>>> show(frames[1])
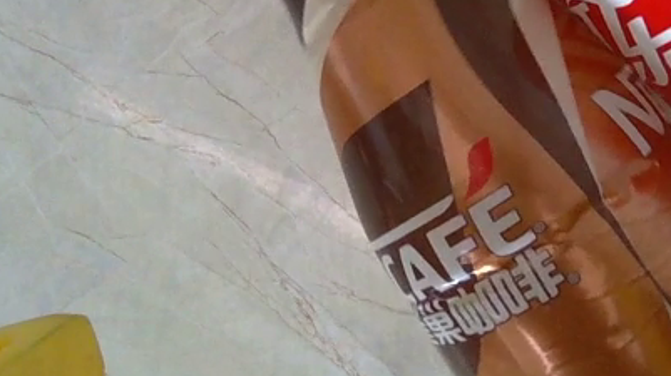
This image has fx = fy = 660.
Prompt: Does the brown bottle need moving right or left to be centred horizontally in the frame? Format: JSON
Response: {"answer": "left"}

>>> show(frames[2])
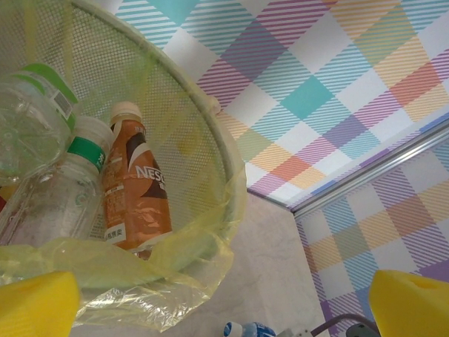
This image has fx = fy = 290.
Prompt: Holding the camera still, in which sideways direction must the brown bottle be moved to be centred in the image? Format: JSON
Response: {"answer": "right"}

